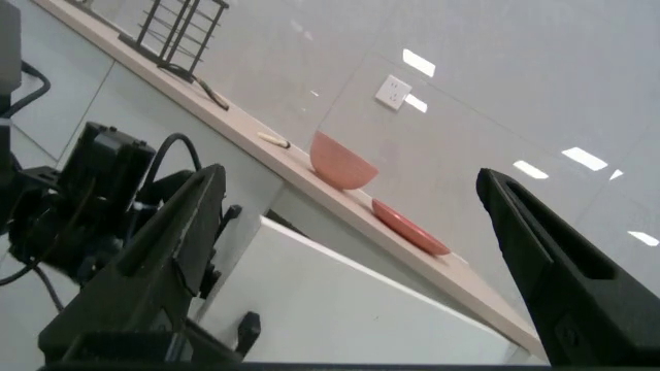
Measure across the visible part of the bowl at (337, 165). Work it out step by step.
Actual span: about 12.2 cm
Edges: (310, 148), (365, 184)
Apparent span = sqrt((365 - 310)^2 + (184 - 148)^2) = 66 px
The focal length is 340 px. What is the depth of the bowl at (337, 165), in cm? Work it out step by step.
Distance = focal length * actual span / apparent span = 340 * 12.2 / 66 = 62.8 cm
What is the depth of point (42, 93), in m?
0.64
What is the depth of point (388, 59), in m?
1.06
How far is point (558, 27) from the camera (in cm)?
94.9
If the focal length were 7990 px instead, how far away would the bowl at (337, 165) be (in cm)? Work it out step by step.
Distance = focal length * actual span / apparent span = 7990 * 12.2 / 66 = 1476.9 cm
